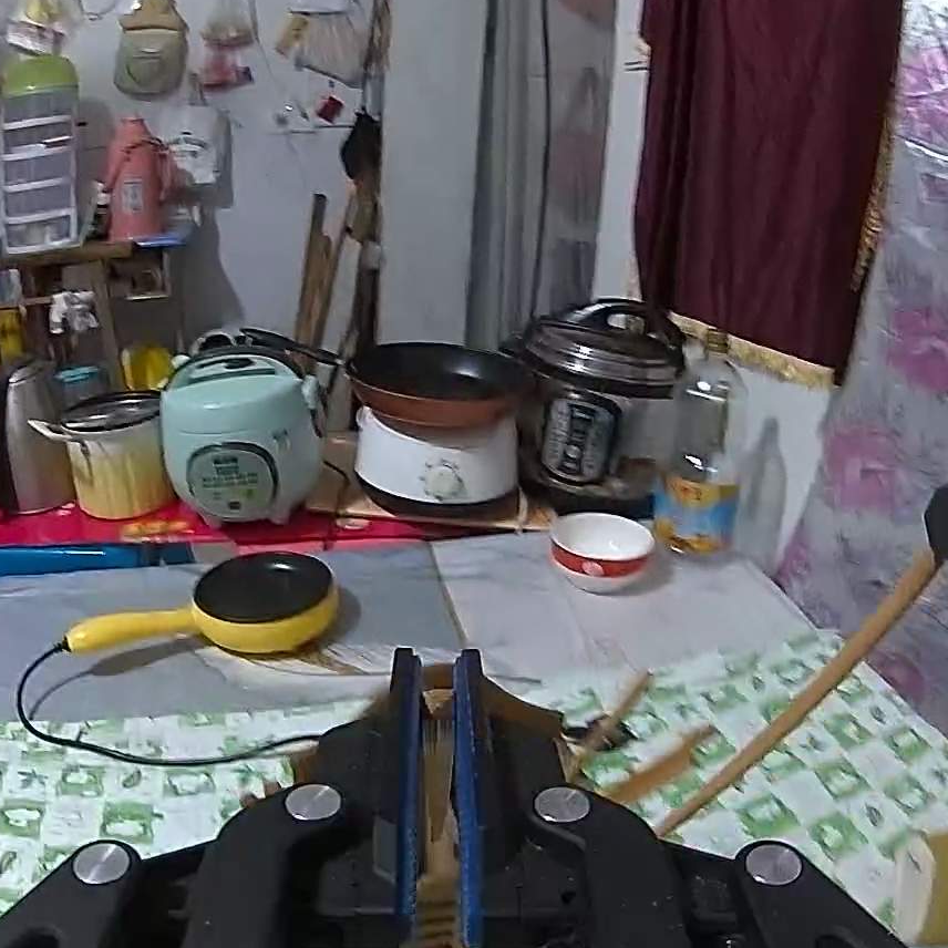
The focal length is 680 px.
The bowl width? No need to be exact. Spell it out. twelve centimetres
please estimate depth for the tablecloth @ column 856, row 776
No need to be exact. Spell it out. forty-six centimetres
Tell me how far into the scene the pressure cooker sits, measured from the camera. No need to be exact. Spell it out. eighty-nine centimetres
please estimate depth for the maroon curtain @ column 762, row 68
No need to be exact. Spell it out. seventy-two centimetres
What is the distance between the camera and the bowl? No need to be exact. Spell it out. seventy-seven centimetres
